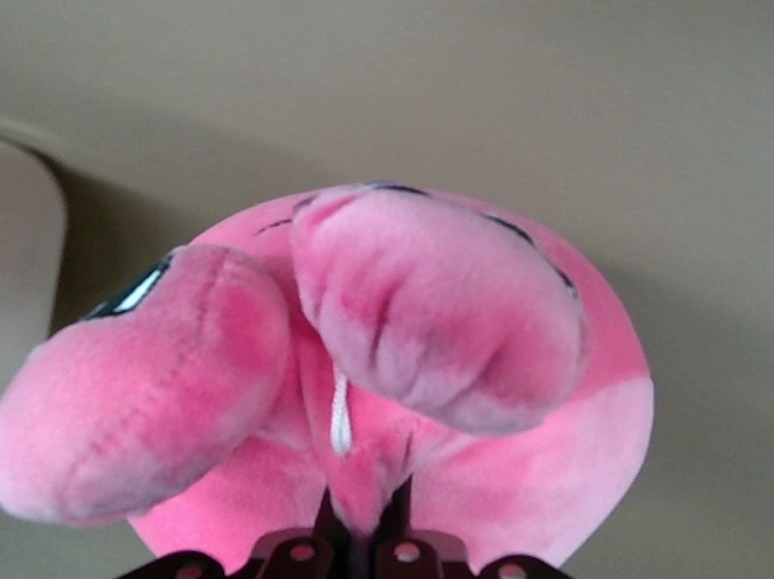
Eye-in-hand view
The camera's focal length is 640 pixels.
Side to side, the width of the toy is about 71 mm.
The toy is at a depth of 124 mm.
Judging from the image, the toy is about 154 mm long.
